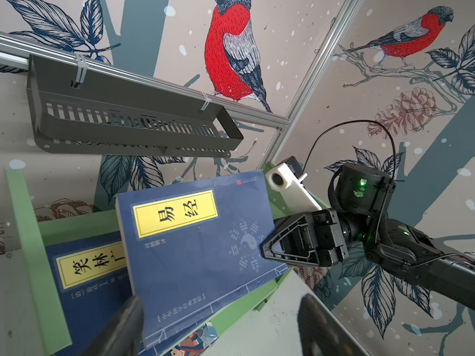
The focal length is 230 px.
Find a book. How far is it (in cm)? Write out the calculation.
Location: (195, 228)
Endpoints: (128, 272), (259, 244)
Size in the image = sqrt((259 - 128)^2 + (272 - 244)^2) = 134 px
Physical size: about 15.0 cm
Depth = focal length * physical size / size in the image = 230 * 15.0 / 134 = 25.7 cm
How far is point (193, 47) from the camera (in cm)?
53.6
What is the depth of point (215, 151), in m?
0.557
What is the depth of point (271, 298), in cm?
70.9
